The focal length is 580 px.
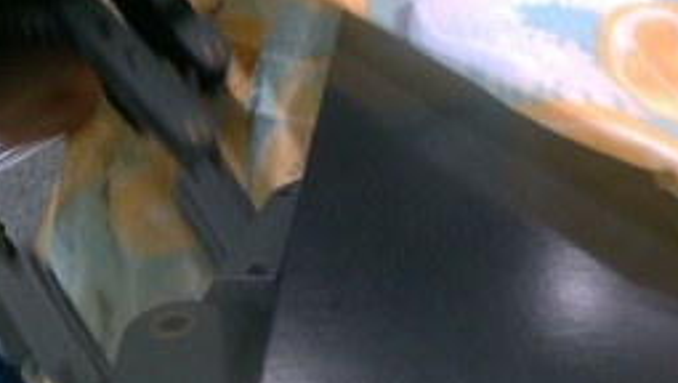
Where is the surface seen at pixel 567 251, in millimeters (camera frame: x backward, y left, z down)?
(-71, -29, 8)

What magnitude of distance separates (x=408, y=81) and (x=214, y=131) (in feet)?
0.19

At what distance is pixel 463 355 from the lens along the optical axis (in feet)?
0.20

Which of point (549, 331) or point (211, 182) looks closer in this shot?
point (549, 331)

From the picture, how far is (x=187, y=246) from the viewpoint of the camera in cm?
17.7

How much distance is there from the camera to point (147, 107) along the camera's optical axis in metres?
0.14

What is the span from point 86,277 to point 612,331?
6.29 inches

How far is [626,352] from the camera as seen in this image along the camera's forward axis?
6.0 centimetres

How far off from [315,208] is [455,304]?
24 millimetres

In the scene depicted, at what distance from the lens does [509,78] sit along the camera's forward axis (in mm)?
90

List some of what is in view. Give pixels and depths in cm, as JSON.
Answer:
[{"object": "flat black box", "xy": [490, 304], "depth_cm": 6.7}]

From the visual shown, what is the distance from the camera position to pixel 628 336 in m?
0.06

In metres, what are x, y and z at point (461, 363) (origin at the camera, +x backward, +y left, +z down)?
(-0.062, -0.013, 0.019)

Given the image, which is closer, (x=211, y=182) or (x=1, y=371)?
(x=211, y=182)

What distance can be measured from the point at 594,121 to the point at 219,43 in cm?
10.4

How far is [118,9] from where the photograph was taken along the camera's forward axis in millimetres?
161

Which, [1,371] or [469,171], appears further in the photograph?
[1,371]

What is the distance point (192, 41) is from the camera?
15.2 cm
